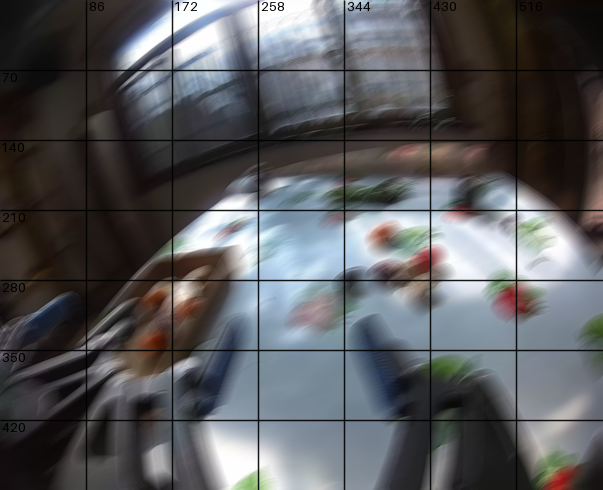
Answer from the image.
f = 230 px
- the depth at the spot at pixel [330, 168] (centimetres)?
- It's about 72.4 cm away.
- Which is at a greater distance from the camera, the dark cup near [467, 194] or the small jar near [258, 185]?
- The small jar sits farther back.
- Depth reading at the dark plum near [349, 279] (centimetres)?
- The depth is 29.1 cm.
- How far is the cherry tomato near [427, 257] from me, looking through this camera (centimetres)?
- 27.8 cm.
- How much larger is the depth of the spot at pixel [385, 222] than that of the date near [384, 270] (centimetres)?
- The spot at pixel [385, 222] is farther by 13.3 cm.
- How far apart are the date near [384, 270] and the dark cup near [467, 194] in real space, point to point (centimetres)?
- approx 29.3 cm
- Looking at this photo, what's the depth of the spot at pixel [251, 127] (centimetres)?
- Somewhere near 144.1 cm.
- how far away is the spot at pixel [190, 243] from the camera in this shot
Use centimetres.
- Maybe 55.6 cm.
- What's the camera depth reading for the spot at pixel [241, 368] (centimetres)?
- 23.2 cm from the camera.
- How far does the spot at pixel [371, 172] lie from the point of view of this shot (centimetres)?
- 67.1 cm from the camera.
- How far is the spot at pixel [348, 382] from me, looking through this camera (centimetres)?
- Roughly 19.4 cm from the viewpoint.
